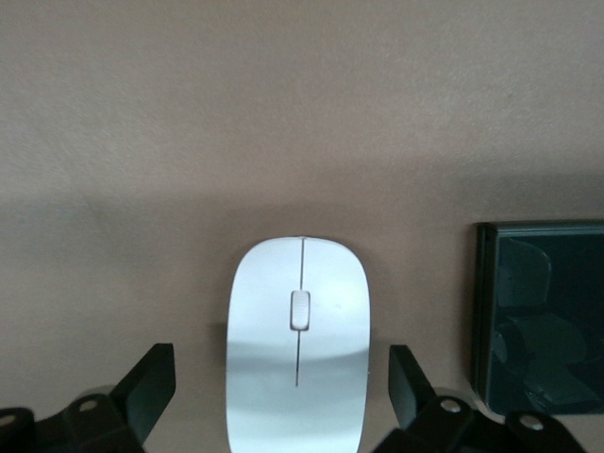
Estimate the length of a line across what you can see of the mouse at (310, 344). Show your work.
Actual span ≈ 5.6 cm
Opposite edges: (226, 344), (368, 344)
Span in the image = 368 - 226 = 142 px
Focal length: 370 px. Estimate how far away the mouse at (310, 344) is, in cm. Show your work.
Depth = focal length × actual span / span in the image = 370 × 5.6 / 142 = 14.6 cm
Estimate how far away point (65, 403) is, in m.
0.170
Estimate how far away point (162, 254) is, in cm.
15.9
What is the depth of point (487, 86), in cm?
14.8
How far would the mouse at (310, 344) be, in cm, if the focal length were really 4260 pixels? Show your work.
Depth = focal length × actual span / span in the image = 4260 × 5.6 / 142 = 168.0 cm
